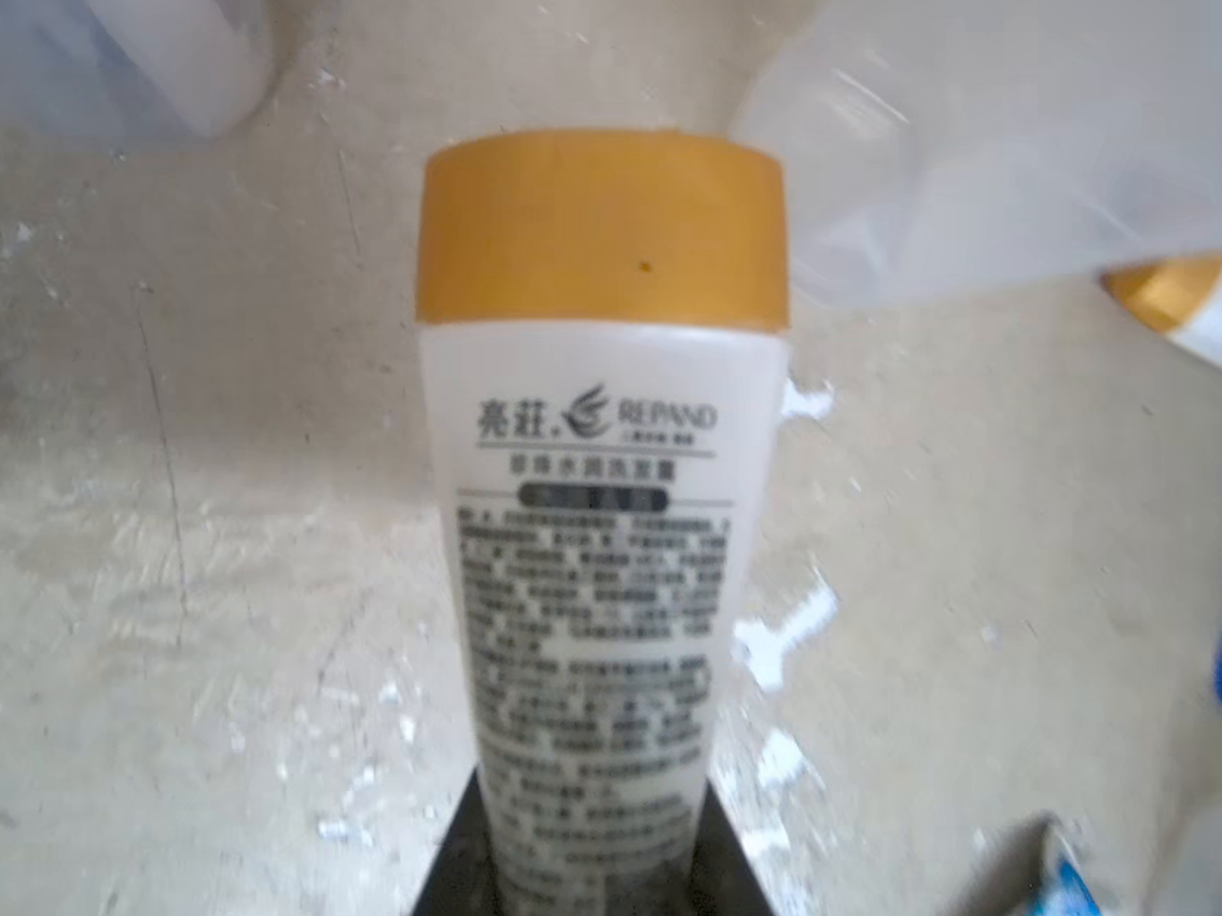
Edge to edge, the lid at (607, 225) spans 18 mm.
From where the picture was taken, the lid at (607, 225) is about 70 mm away.
